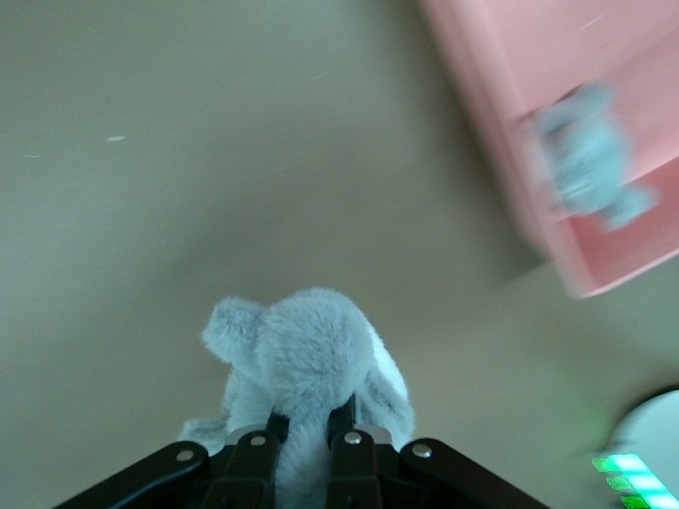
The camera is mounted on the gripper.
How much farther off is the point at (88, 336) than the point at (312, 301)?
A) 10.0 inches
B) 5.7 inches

A) 10.0 inches

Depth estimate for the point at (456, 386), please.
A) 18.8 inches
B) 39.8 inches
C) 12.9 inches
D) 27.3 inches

A) 18.8 inches

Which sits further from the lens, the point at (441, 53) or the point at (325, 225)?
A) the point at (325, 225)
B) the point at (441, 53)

A) the point at (325, 225)

